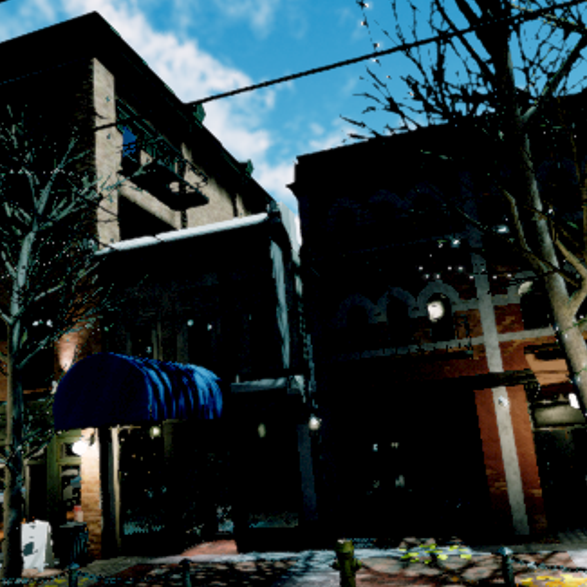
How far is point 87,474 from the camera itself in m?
13.8

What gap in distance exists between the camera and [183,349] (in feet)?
46.7

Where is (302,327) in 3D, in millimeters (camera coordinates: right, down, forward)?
(211, 850, 13478)

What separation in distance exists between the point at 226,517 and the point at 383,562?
5.16 meters

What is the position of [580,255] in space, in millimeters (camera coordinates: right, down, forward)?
(6386, -796, 12899)

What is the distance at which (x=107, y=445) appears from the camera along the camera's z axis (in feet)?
46.5

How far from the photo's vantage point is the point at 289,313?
13.4m

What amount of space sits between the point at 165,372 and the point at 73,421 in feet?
5.88

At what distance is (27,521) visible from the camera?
14128mm

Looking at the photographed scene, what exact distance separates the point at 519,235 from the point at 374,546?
25.1ft

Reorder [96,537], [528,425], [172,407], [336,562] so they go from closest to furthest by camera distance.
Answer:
[336,562] < [172,407] < [528,425] < [96,537]

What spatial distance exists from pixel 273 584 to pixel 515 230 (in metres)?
7.07

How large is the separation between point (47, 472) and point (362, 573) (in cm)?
846

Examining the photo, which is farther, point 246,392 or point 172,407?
point 246,392

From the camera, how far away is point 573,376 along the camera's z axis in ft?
26.8

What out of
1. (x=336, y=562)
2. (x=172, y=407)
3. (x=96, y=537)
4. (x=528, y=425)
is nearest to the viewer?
(x=336, y=562)

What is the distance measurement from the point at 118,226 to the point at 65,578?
8997 millimetres

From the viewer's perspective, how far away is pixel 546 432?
12.5 metres

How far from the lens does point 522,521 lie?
1204cm

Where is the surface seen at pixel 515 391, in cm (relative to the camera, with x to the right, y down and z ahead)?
(492, 220, 1273)

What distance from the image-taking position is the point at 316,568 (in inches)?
421

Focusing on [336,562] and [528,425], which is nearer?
[336,562]

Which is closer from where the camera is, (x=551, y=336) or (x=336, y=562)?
(x=336, y=562)
